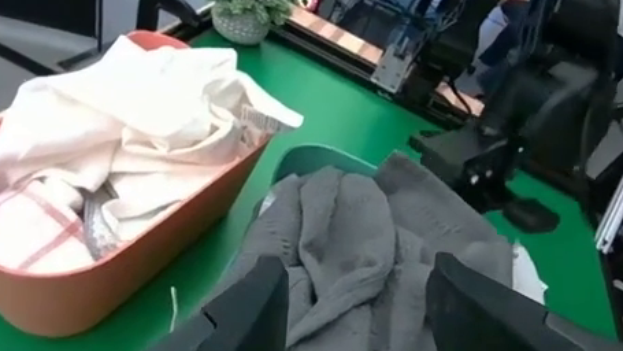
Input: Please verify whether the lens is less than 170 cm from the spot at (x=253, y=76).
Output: Yes
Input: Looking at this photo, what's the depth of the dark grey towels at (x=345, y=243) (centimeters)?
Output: 33.5 cm
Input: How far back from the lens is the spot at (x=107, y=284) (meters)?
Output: 0.305 m
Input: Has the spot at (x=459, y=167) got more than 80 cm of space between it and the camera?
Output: No
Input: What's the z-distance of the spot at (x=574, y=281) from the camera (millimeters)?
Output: 603 mm
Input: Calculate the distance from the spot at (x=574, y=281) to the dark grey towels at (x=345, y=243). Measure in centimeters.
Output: 44.5 cm
